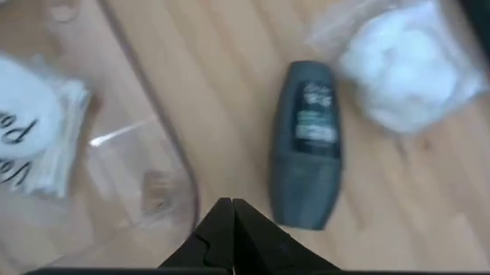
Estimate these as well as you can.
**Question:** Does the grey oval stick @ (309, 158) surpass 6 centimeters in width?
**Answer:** no

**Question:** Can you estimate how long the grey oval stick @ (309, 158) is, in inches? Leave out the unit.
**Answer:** 4.2

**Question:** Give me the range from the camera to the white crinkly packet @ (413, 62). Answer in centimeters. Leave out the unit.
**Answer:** 19.2

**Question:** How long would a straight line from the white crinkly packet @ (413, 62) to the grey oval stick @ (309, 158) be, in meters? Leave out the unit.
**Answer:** 0.100

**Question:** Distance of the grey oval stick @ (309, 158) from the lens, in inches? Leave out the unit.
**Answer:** 6.9

